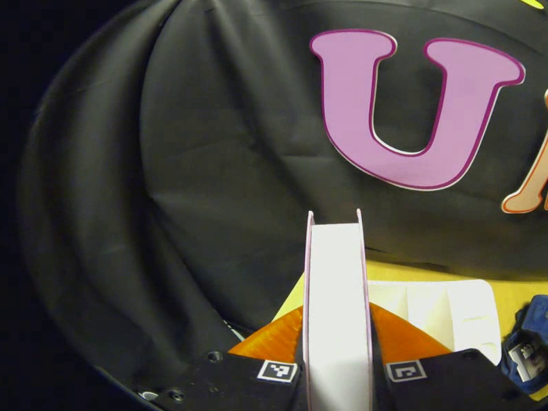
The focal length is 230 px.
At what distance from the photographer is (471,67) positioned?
131 millimetres

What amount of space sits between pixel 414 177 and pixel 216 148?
39.8 cm

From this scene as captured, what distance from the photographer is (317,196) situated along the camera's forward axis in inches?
20.19

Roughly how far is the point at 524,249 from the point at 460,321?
0.326 metres

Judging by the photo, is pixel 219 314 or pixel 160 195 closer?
pixel 160 195

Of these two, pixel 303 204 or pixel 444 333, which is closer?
pixel 444 333

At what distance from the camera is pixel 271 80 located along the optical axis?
0.357 metres

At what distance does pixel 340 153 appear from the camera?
401 mm

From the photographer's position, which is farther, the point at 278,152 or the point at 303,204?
the point at 303,204

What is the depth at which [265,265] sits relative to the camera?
2.147 feet

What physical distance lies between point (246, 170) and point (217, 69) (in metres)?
0.267

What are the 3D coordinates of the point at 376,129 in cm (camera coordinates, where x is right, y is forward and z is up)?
(16.2, 32.3, 14.8)

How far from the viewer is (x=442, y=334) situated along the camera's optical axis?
24.9cm

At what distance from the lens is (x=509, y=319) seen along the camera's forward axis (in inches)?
9.76

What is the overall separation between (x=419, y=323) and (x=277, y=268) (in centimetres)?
44.7

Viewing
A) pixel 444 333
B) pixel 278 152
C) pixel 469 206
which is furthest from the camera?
pixel 278 152

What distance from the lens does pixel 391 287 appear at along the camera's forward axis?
1.063 ft

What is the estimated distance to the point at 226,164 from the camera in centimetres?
48.7

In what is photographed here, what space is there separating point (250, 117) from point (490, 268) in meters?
0.736

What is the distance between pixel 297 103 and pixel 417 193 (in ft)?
0.983

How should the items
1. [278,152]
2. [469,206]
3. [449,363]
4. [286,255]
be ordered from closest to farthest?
[449,363], [469,206], [278,152], [286,255]

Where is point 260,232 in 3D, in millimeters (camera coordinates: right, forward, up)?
(-40, 603, -81)

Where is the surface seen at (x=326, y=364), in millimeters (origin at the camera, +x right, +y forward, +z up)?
(17, 80, -87)
